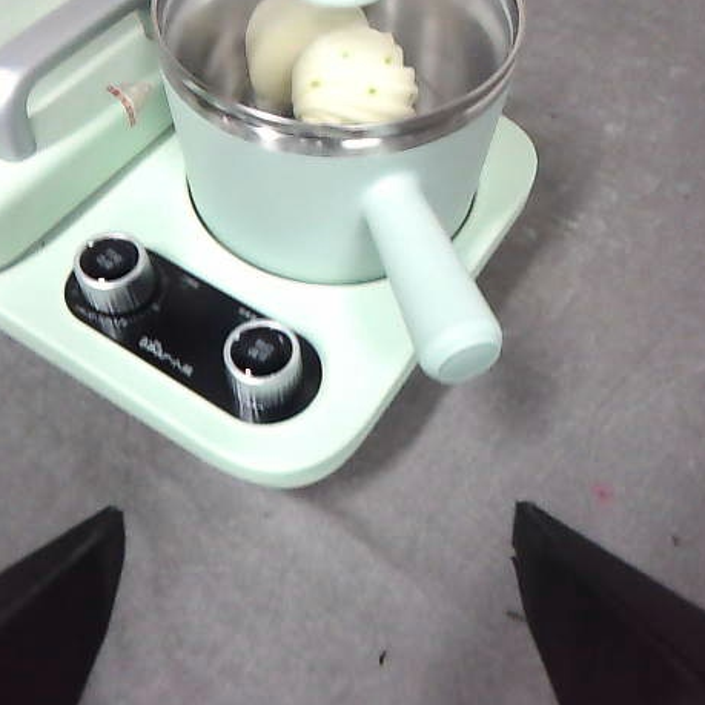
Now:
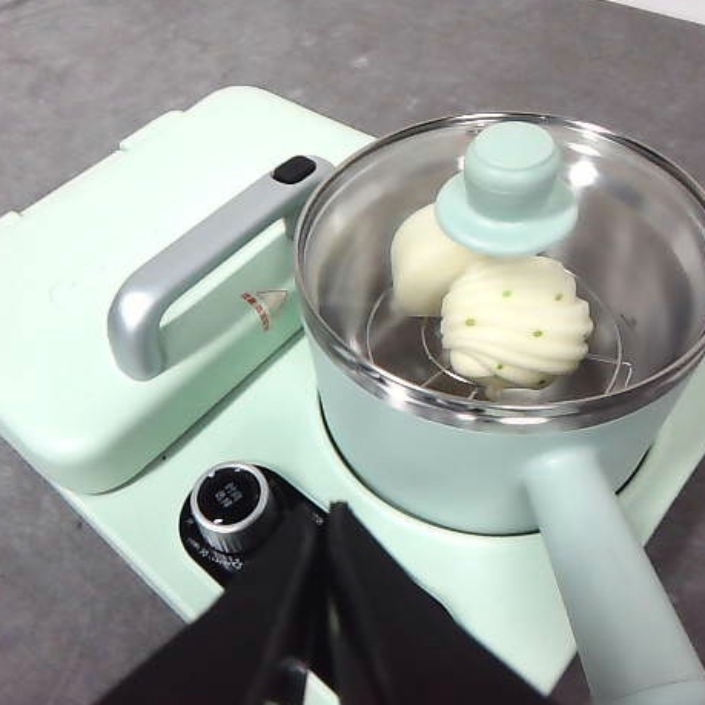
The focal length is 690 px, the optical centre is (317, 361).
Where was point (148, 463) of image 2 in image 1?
[28, 246]
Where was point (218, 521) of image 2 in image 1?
[101, 279]
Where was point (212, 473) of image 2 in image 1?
[91, 243]
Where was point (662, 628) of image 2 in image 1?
[464, 287]
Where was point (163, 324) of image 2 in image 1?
[30, 111]
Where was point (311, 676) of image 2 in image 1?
[195, 396]
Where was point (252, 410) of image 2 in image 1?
[125, 201]
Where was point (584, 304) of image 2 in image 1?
[409, 70]
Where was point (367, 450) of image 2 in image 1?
[233, 209]
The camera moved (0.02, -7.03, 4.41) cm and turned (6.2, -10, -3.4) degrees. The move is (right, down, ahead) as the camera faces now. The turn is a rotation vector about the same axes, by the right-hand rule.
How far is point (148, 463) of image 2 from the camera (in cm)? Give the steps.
Match in image 1: (28, 246)
Lens distortion: small
With the camera's turn undone = (28, 246) rotated by (-6.2, 10, 3.4) degrees = (168, 314)
Shift in y = 314 - 463 = -149 px
Pixels from centre = 314 - 361 = -47 px
Depth = (focal length * move down - pixels from centre * move ahead) / shift = (690 * (-7.03) - (-47) * 4.41) / (-149) = (-4850.7 - (-207.27)) / (-149) = -4643.43 / (-149) = 31.2 cm
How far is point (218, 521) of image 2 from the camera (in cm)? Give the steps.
Match in image 1: (101, 279)
Lens distortion: small
With the camera's turn undone = (101, 279) rotated by (-6.2, 10, 3.4) degrees = (232, 347)
Shift in y = 347 - 521 = -174 px
Pixels from centre = 347 - 361 = -14 px
Depth = (focal length * move down - pixels from centre * move ahead) / shift = (690 * (-7.03) - (-14) * 4.41) / (-174) = (-4850.7 - (-61.74)) / (-174) = -4788.96 / (-174) = 27.5 cm
